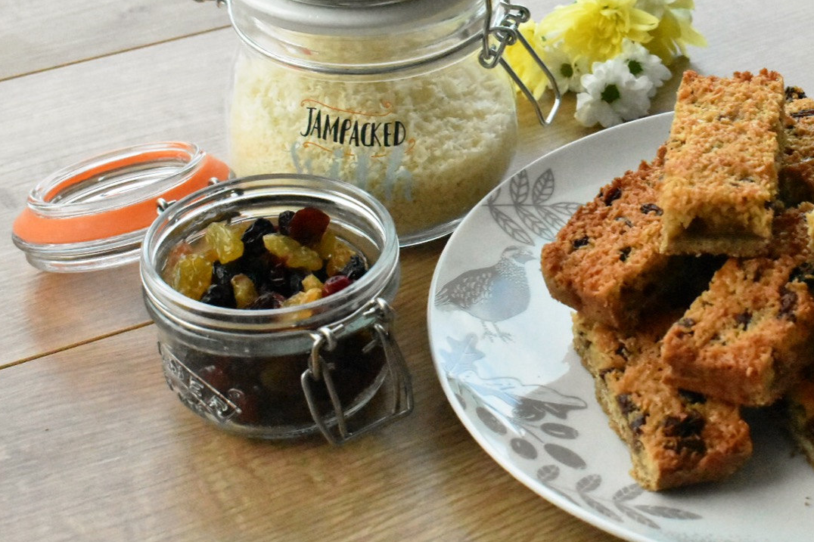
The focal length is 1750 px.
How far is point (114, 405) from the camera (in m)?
0.608
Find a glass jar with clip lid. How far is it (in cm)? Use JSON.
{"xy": [371, 40], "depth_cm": 62.6}
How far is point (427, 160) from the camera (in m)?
0.652
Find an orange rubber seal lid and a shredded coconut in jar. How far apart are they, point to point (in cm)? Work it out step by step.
Orange rubber seal lid: pixel (112, 195), depth ≈ 65.9 cm
Shredded coconut in jar: pixel (380, 134), depth ≈ 64.1 cm
Difference in the image plane ≈ 10.6 cm
Depth difference = 65.9 − 64.1 = 1.8 cm
Distance = √(difference in the image plane² + depth difference²) = √(10.6² + 1.8²) = 10.8 cm
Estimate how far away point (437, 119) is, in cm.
65.7
